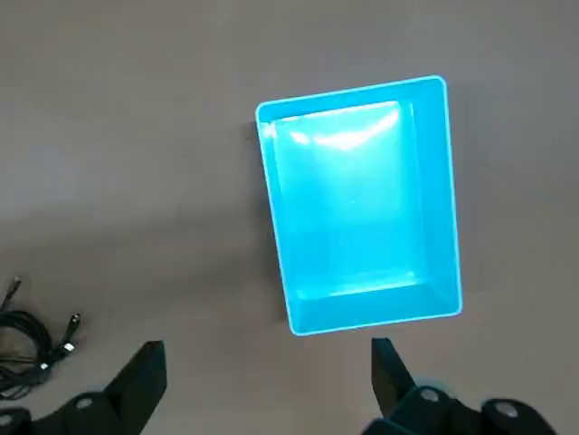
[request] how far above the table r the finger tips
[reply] 16.2 inches
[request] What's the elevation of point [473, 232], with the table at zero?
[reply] 0.0 inches
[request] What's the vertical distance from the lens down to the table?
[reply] 21.9 inches
